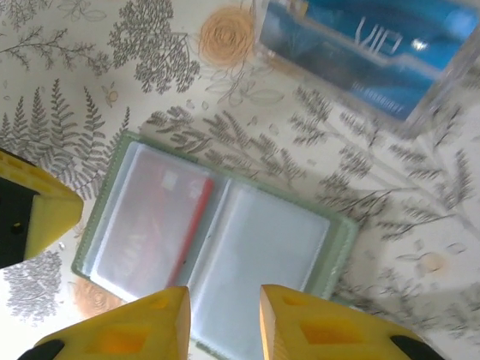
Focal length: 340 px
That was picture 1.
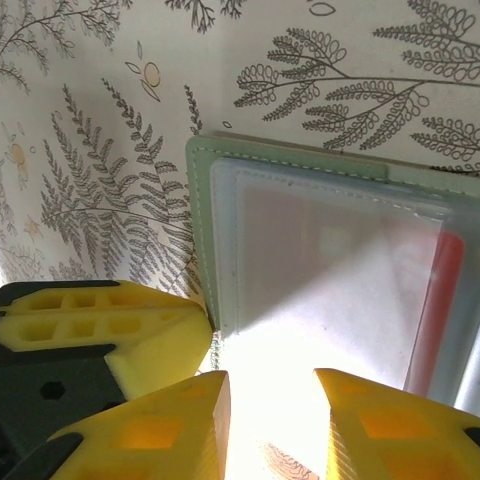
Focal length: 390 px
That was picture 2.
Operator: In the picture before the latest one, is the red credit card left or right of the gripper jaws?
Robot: left
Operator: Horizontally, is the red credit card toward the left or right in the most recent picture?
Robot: right
